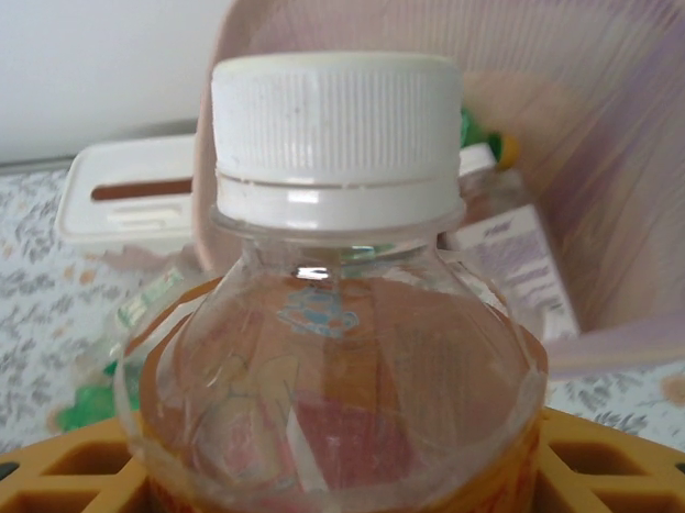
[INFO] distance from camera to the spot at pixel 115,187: 46.6 centimetres
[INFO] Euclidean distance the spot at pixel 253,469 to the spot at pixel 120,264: 49.8 centimetres
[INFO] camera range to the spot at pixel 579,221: 33.0 centimetres
